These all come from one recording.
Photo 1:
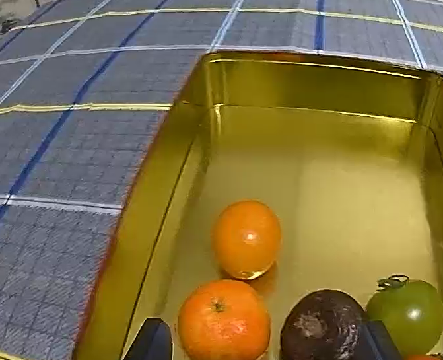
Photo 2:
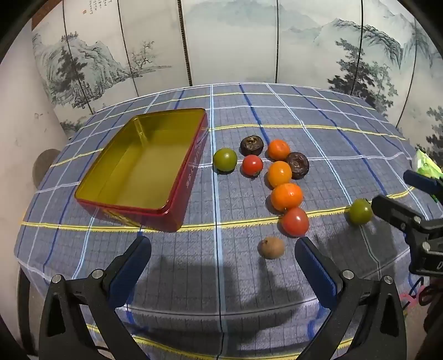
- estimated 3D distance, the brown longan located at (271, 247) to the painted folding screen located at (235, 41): 95.4cm.
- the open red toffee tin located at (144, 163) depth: 28.8cm.
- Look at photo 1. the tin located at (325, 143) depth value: 27.3cm.
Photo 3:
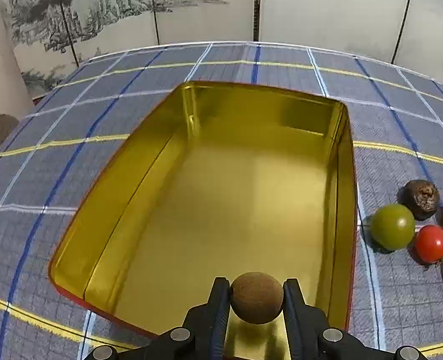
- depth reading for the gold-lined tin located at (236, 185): 22.3cm.
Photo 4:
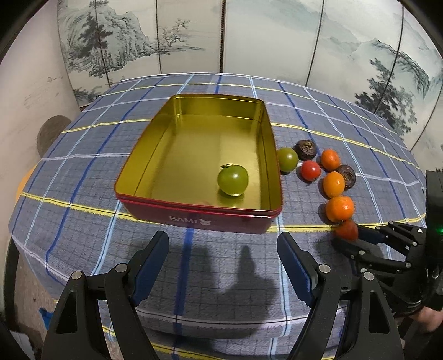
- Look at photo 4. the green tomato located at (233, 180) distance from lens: 18.8cm.
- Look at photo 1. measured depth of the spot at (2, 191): 27.3cm.
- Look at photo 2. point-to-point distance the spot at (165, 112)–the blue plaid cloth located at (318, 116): 38.5cm.
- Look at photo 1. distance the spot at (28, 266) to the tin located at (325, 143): 21.0cm.
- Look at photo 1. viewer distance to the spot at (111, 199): 25.5cm.
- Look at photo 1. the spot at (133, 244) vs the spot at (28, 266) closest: The spot at (133, 244).
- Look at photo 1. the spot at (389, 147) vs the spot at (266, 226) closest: The spot at (266, 226).
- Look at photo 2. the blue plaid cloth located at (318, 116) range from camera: 37.5cm.
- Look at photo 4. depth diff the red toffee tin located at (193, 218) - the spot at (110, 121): -15.8cm.
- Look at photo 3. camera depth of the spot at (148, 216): 20.7cm.
